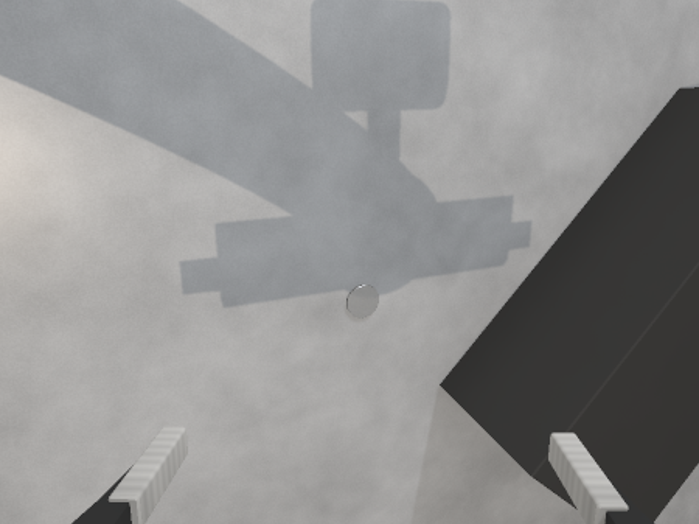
Quick one: lateral offset from the jaws to the box @ column 639, row 310?
Answer:
The side-to-side move that centers the gripper on the box @ column 639, row 310 is 132 mm right.
Is the coin @ column 362, row 300 inside 200 mm of the manipulator's finger tips? True or false?
Answer:
true
how far should the hand go to the side and up or down to be in front of the point at column 72, row 84
Answer:
To aim the arm at the point at column 72, row 84, jog it 113 mm left and 103 mm up.
Is the gripper going to be short of the box @ column 639, row 310 even after moving 200 mm in the direction it points? True or false?
Answer:
false
After going 100 mm forward, am I still short of the point at column 72, row 84? True or false?
Answer:
false
need to line up on the point at column 333, row 78, how much each way
Answer:
Relative to where the gripper currently aims, the point at column 333, row 78 lies 17 mm left and 111 mm up.
